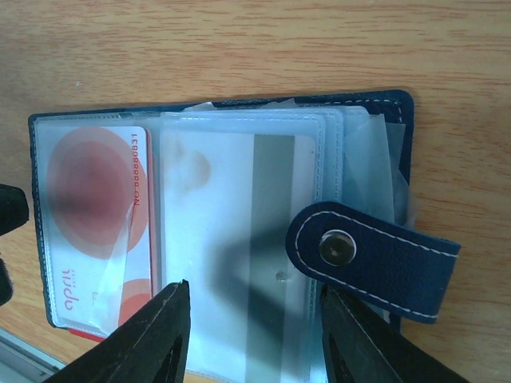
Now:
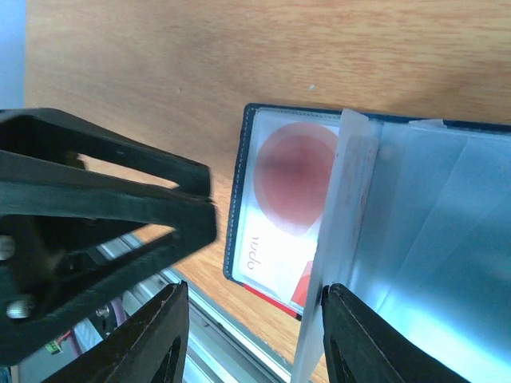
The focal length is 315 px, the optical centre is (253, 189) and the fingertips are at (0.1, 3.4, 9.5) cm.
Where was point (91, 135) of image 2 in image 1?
out of view
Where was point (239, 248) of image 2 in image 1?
[53, 288]
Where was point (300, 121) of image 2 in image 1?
[80, 126]
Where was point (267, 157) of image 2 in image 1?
[58, 175]
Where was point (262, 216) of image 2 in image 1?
[67, 244]
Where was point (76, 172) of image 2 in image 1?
out of view
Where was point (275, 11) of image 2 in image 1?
[27, 2]
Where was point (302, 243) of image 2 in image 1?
[110, 266]
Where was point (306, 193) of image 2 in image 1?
[104, 205]
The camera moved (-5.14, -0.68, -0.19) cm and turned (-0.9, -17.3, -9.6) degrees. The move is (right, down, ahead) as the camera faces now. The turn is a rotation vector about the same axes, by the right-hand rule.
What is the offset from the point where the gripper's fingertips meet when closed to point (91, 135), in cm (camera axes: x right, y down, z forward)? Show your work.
Match in image 1: out of view, so can't triangulate
Depth ≈ 12.9 cm
Right of the camera = (x - centre x) × depth / focal length = (91 - 253) × 12.9 / 315 = -6.6 cm
Down from the camera = (y - centre y) × depth / focal length = (135 - 189) × 12.9 / 315 = -2.2 cm
From the fingertips = (right, down, depth) - fingertips = (-6.6, -2.2, 12.9) - (0.1, 3.4, 9.5) = (-6.7, -5.6, 3.4) cm
Is that point where the fingertips would close? no
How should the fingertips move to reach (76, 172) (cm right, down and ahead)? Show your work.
Match in image 1: out of view, so can't triangulate
Depth ≈ 9.3 cm
Right of the camera = (x - centre x) × depth / focal length = (76 - 253) × 9.3 / 315 = -5.2 cm
Down from the camera = (y - centre y) × depth / focal length = (172 - 189) × 9.3 / 315 = -0.5 cm
From the fingertips = (right, down, depth) - fingertips = (-5.2, -0.5, 9.3) - (0.1, 3.4, 9.5) = (-5.3, -3.9, -0.2) cm
Is that point where the fingertips would close? no
